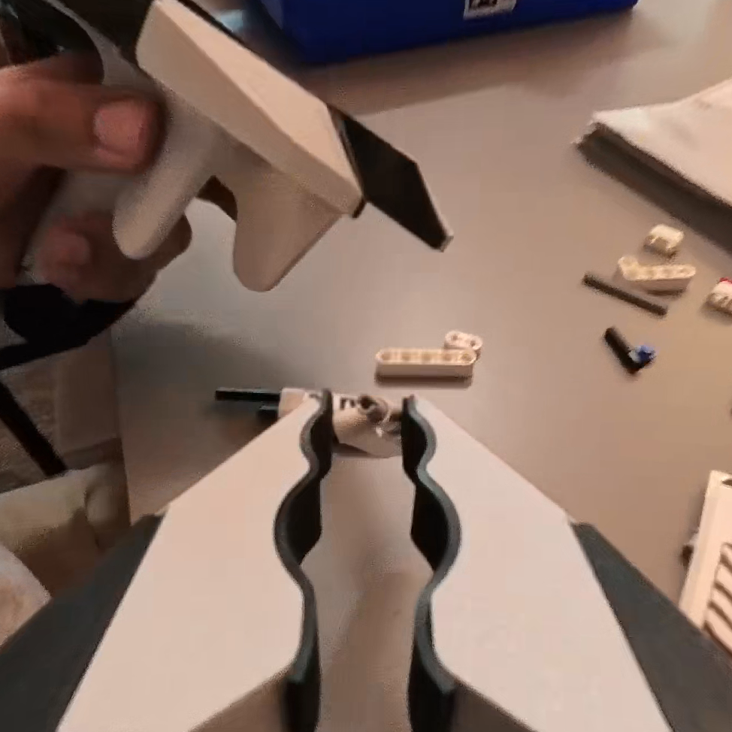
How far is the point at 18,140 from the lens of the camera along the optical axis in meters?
0.177

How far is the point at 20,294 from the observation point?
0.230 m

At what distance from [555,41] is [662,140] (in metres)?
0.167

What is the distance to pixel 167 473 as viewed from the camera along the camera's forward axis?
217 mm

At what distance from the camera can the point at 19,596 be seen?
0.657 ft

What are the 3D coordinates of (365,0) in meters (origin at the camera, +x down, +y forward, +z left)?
(-0.225, 0.428, 0.000)

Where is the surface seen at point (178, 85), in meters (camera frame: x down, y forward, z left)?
(-0.060, 0.146, 0.042)

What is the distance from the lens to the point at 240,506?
9.4 cm

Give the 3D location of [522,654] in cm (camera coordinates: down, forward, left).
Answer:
(3.5, 6.8, -1.9)

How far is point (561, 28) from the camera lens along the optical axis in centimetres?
48.6

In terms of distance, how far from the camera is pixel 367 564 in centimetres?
19.0

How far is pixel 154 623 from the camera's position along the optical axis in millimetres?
72

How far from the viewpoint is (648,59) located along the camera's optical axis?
0.448 metres
